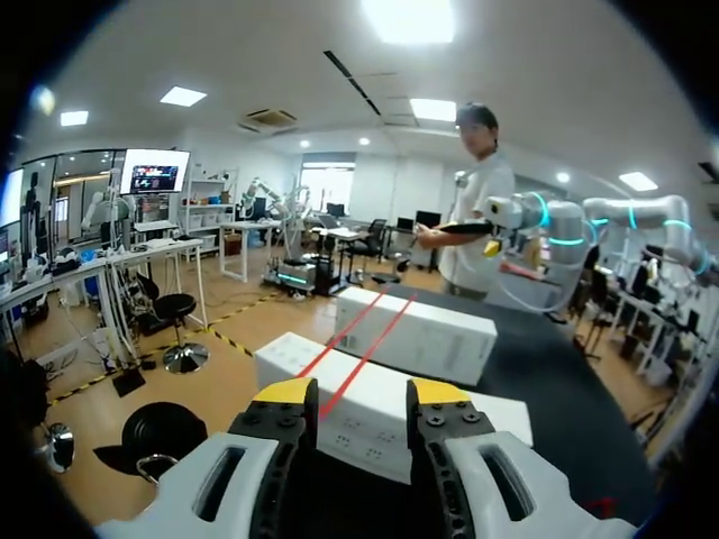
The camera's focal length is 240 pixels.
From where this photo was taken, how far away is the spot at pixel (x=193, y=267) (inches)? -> 122.8
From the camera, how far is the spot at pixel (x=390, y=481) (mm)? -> 189
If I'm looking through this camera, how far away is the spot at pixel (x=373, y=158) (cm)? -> 493.2
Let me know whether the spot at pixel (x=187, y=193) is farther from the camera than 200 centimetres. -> Yes.
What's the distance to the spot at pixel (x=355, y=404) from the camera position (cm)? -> 17.8
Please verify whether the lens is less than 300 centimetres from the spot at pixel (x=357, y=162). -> No.
